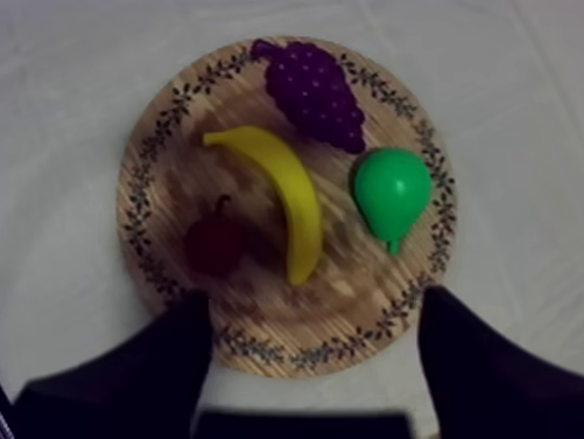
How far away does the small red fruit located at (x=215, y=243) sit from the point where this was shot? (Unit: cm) 34.4 centimetres
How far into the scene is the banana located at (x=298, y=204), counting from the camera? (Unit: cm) 36.0 centimetres
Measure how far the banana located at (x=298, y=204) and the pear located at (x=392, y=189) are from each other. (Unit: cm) 7.5 centimetres
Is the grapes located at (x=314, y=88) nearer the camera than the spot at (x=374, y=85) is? Yes
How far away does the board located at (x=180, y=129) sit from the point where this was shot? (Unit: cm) 37.8 centimetres
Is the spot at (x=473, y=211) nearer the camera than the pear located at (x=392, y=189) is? No
